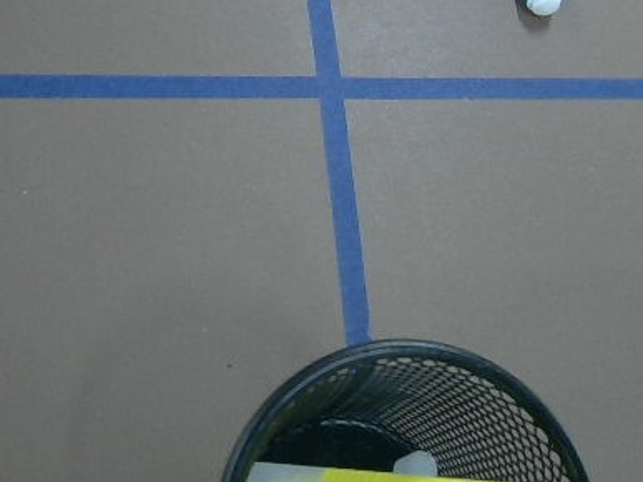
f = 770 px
distance camera to pixel (444, 429) ... 239 millimeters.
nearer to lens (pixel (595, 238) / pixel (389, 361)) ... Pixel (389, 361).
more remote of pixel (560, 298) and pixel (98, 456) ... Pixel (560, 298).
pixel (181, 150) camera range ... 299 millimeters.
estimated depth of pixel (476, 201) ... 313 millimeters.
